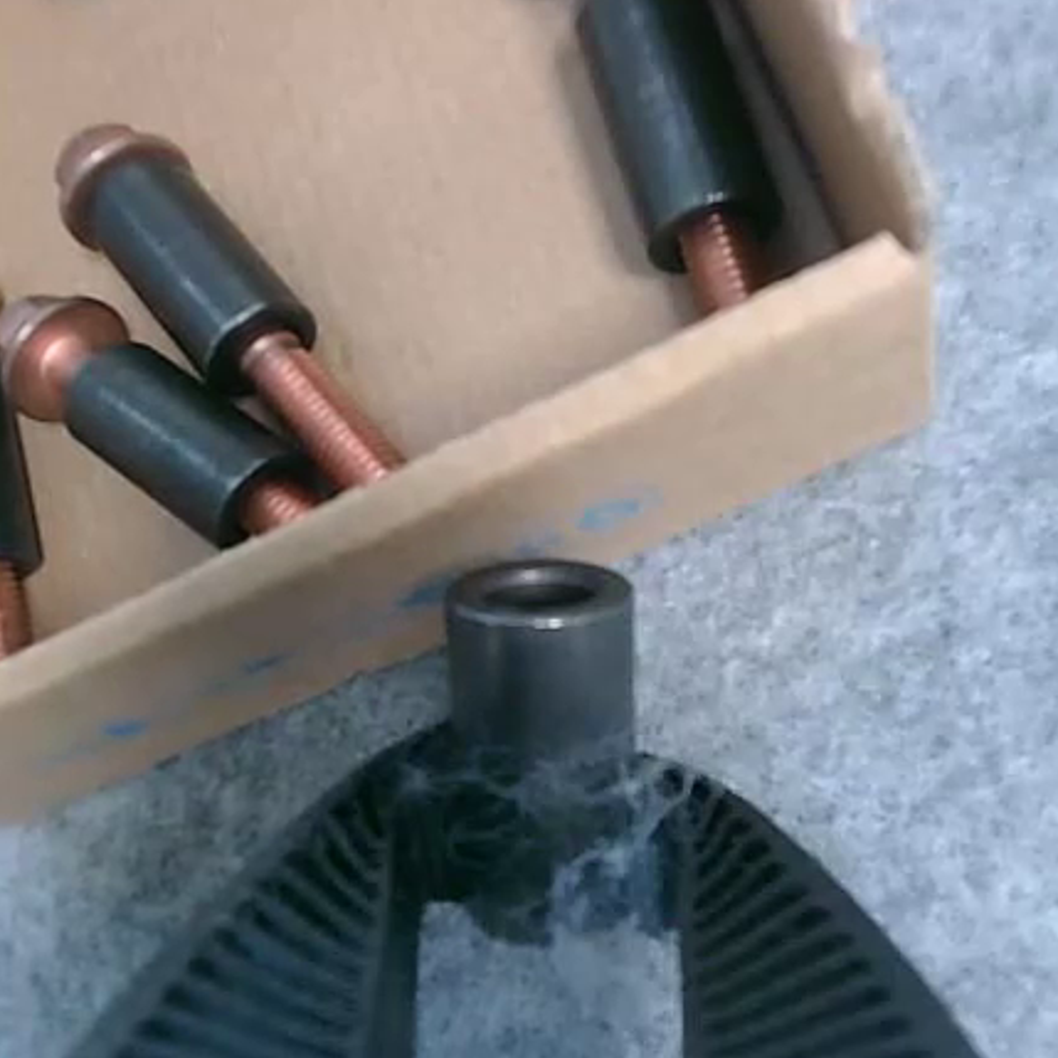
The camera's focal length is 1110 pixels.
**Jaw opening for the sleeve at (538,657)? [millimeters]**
18

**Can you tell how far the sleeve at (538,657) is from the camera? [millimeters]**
105

